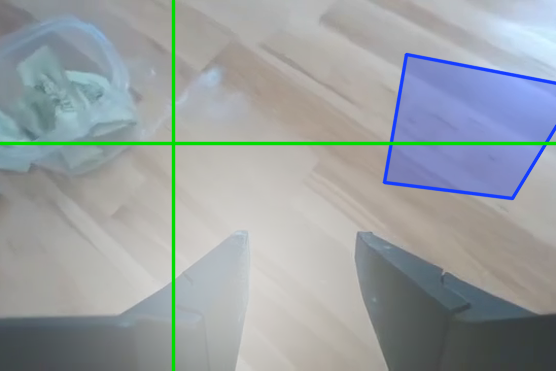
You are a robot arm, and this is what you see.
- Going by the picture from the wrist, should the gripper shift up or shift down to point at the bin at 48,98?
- up
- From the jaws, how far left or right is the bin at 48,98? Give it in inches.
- left by 6.1 in
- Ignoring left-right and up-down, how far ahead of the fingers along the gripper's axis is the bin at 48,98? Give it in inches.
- approximately 4.8 in
